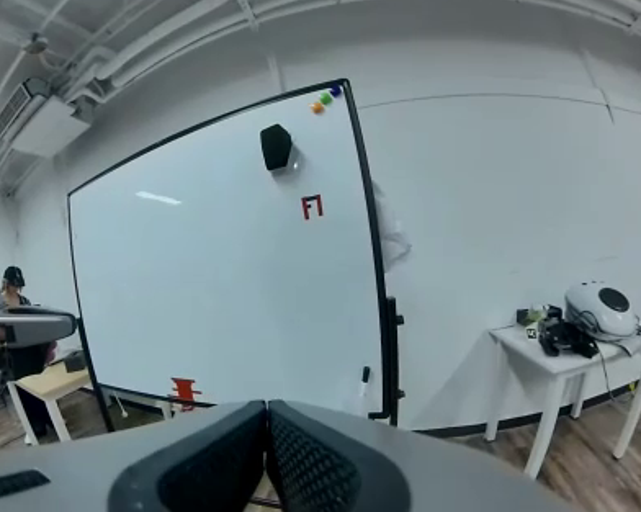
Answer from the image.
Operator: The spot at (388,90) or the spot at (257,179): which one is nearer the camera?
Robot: the spot at (257,179)
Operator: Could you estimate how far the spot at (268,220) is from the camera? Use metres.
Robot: about 0.64 metres
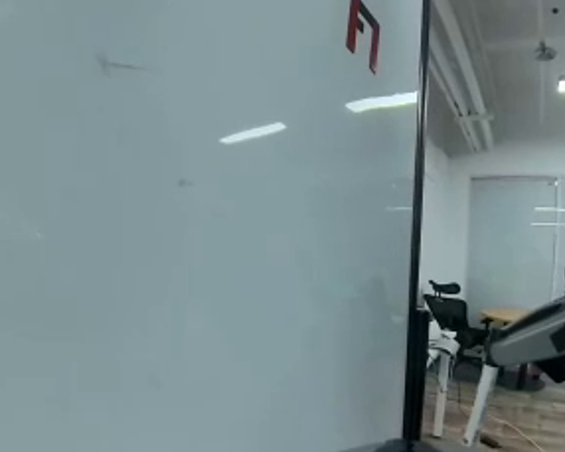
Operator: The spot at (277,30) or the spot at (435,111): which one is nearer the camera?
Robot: the spot at (277,30)
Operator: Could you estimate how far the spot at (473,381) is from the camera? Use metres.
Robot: about 2.21 metres
